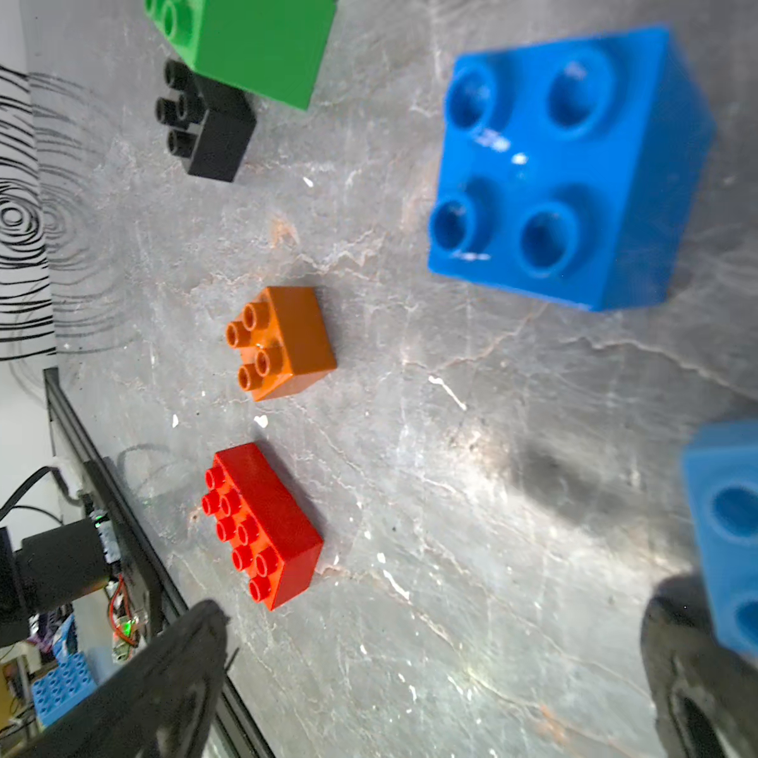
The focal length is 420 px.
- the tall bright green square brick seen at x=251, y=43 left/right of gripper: Left
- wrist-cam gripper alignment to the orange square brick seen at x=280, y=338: Left by 0.055 m; up by 0.033 m
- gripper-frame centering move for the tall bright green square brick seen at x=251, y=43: Left by 0.056 m; up by 0.115 m
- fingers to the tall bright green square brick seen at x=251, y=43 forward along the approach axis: 0.091 m
